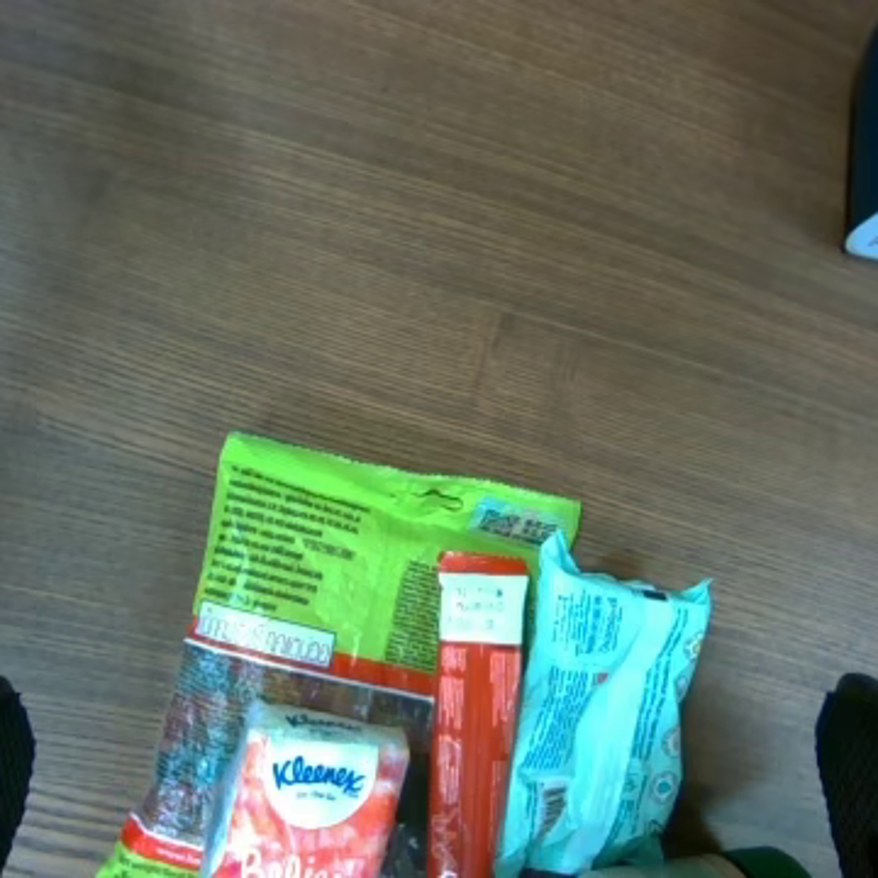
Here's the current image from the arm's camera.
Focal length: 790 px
Taken left-right from the claw, the green packet at (332, 525) is located 3.4 centimeters to the left.
Right now, the red packet at (484, 581) is 19.6 centimeters from the gripper tips.
The camera is separated from the green packet at (332, 525) by 28.7 centimeters.
